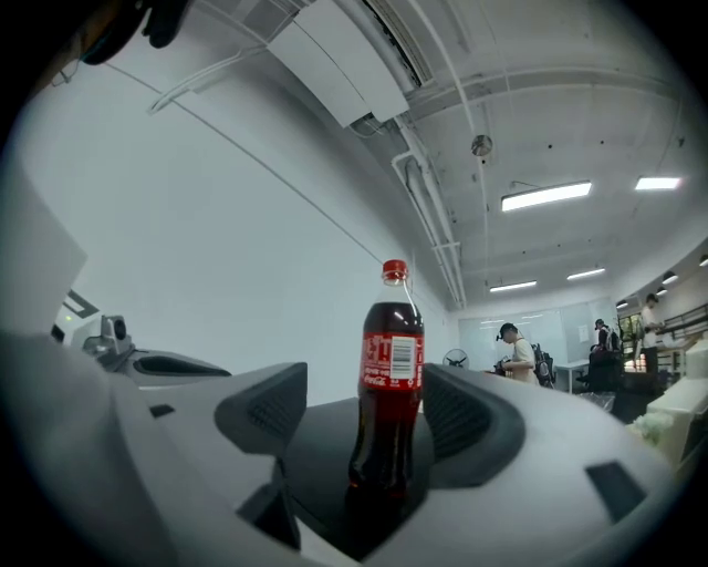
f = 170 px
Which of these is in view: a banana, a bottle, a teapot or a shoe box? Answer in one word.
Bottle
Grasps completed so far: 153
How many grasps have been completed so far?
153 grasps
Give me the depth of the surface at (314, 265). Measure in m. A rough figure will do.
0.9
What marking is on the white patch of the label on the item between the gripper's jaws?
The white patch has a barcode of thin dark lines.
Figure out the depth difference between the surface at (495, 358) and the closer bottle at (389, 378)
Measure in m. A rough figure will do.
3.8
Along the viewing direction, how far away is the surface at (440, 334) (m)? A rough figure will do.
3.8
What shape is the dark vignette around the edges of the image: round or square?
Round, like a fisheye view
